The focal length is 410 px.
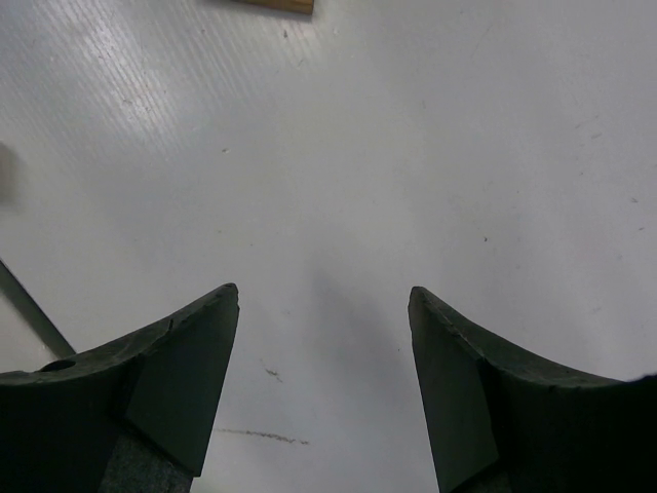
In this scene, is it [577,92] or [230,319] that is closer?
[230,319]

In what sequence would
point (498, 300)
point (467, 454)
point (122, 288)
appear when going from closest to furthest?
point (467, 454)
point (122, 288)
point (498, 300)

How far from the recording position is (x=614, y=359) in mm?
278

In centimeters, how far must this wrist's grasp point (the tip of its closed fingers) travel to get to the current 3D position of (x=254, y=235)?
9.5

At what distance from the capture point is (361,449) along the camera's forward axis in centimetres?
27.2

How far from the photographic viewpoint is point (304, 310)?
245 millimetres

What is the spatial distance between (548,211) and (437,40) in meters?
0.121

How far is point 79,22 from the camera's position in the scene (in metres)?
0.197

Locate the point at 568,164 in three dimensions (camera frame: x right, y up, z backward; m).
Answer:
(0.140, 0.048, -0.242)

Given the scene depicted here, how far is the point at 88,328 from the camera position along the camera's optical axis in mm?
233

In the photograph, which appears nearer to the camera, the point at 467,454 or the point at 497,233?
the point at 467,454

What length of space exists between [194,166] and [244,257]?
0.187 feet

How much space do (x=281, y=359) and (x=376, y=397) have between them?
0.223 feet

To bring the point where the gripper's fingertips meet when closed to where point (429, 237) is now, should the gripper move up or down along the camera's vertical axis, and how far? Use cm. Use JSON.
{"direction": "up", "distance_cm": 2.2}

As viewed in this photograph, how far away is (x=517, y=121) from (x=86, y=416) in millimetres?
243

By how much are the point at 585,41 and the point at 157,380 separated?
0.269 m

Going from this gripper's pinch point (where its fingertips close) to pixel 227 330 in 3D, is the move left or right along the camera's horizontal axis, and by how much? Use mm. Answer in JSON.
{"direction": "left", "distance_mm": 31}

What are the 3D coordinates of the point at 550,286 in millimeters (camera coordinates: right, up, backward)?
(138, -27, -259)

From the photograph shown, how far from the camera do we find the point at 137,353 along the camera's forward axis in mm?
83

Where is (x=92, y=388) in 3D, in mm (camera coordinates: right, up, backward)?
(-38, -23, -63)

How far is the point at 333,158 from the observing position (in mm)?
226

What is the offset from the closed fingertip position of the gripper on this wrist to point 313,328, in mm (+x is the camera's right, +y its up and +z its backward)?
(-9, -33, -99)

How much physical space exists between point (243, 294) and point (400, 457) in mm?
159

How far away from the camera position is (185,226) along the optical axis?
226 millimetres

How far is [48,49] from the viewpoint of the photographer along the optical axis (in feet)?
0.652

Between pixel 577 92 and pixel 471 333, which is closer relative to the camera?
pixel 471 333

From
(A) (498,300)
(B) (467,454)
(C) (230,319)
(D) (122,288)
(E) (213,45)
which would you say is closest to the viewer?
(B) (467,454)
